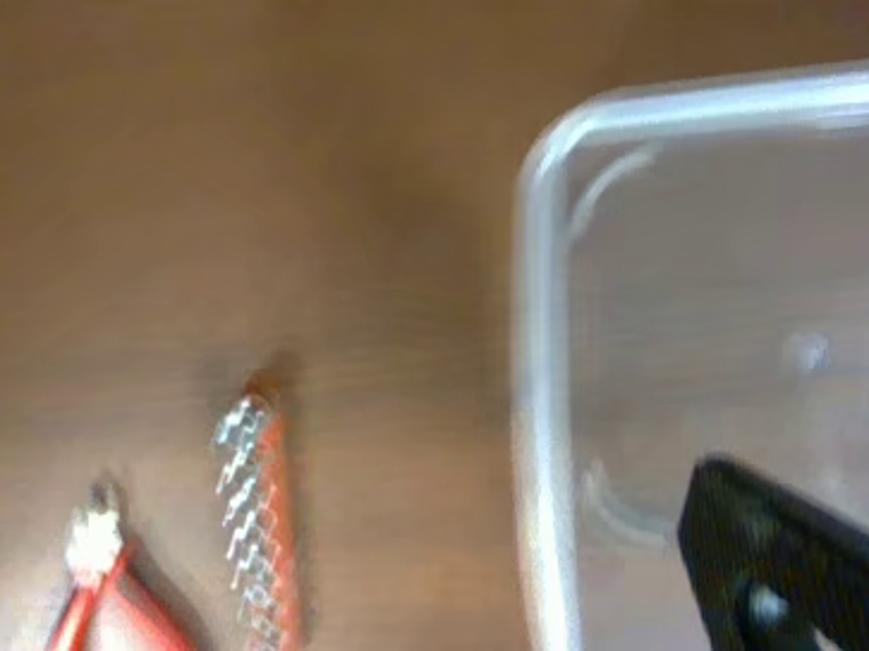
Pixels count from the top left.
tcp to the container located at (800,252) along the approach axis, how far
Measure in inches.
6.6
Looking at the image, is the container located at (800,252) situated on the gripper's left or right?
right
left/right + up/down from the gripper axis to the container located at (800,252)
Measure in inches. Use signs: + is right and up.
[6.6, -2.1]
